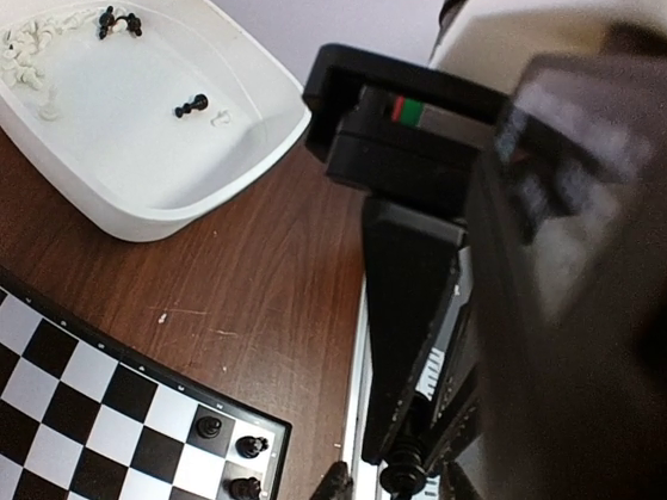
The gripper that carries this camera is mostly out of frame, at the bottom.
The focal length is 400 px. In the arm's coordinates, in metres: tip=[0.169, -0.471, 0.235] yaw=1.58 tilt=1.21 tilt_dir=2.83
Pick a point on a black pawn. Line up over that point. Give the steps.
Black pawn: at (245, 488)
Where the gripper would land: (389, 480)
Error right in the picture ~ 0.029 m, ignoring height (the point only appears left of the landing spot because of the viewpoint)
Error up in the picture ~ 0.013 m
Picture right, in the arm's axes = (cos(yaw), sin(yaw)) = (cos(1.58), sin(1.58)) = (-0.009, 1.000)
Picture up, in the arm's axes = (-sin(yaw), cos(yaw)) = (-1.000, -0.009)
Move = error right * picture right + error up * picture up = 0.029 * (-0.009, 1.000) + 0.013 * (-1.000, -0.009) = (-0.013, 0.029) m
New position = tip + move = (0.169, -0.471) + (-0.013, 0.029) = (0.156, -0.442) m
Length of the move = sqrt((-0.013)**2 + 0.029**2) = 0.032 m
Lined up before moving (within 0.02 m)? 0.032 >= 0.02, so no
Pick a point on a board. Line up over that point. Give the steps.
Board: at (107, 462)
Where the gripper would land: (389, 480)
Error right in the picture ~ -0.066 m
Error up in the picture ~ 0.006 m
Picture right, in the arm's axes = (cos(yaw), sin(yaw)) = (cos(1.58), sin(1.58)) = (-0.009, 1.000)
Picture up, in the arm's axes = (-sin(yaw), cos(yaw)) = (-1.000, -0.009)
Move = error right * picture right + error up * picture up = -0.066 * (-0.009, 1.000) + 0.006 * (-1.000, -0.009) = (-0.005, -0.066) m
New position = tip + move = (0.169, -0.471) + (-0.005, -0.066) = (0.164, -0.537) m
Length of the move = sqrt((-0.005)**2 + (-0.066)**2) = 0.066 m
Lined up before moving (within 0.02 m)? 0.066 >= 0.02, so no
